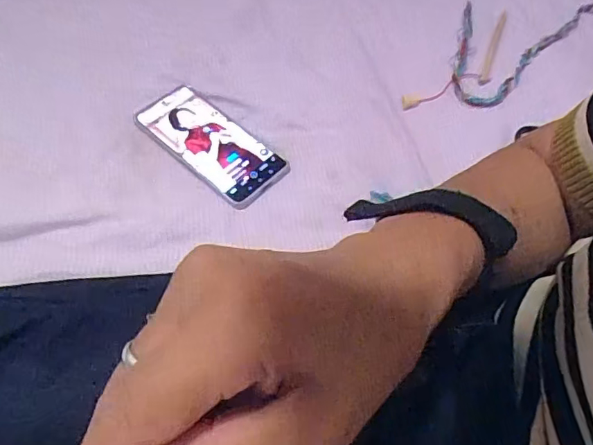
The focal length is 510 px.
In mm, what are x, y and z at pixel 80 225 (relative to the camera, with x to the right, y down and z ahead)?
(-198, 3, 470)

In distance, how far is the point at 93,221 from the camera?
0.473 m

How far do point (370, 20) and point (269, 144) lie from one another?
37.0cm

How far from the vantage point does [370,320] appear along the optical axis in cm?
15.5

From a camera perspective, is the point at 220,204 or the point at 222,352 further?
the point at 220,204

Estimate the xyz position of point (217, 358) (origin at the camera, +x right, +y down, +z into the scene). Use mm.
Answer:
(-20, 35, 130)

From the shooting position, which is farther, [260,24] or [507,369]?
[260,24]

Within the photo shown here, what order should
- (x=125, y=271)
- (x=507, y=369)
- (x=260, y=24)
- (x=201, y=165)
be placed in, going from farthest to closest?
1. (x=260, y=24)
2. (x=201, y=165)
3. (x=125, y=271)
4. (x=507, y=369)

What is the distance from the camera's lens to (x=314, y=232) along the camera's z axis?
19.76 inches

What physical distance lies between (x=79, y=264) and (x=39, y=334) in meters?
0.117

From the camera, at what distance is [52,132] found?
1.769ft

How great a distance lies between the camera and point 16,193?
49.2 centimetres

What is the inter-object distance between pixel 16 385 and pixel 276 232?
0.252 m

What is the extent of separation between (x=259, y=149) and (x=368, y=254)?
0.375 m

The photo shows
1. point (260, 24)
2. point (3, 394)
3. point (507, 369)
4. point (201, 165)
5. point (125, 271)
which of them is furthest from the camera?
point (260, 24)

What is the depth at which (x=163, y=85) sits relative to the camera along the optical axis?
1.902 ft

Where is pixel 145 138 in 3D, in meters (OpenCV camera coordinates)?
(-0.159, -0.088, 0.541)

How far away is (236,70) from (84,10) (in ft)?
0.679

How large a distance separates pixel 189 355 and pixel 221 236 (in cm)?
36.4

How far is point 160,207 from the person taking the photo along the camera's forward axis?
1.616 feet

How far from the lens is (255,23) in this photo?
2.270 ft

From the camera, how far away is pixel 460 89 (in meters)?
0.610

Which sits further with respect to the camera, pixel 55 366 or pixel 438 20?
pixel 438 20
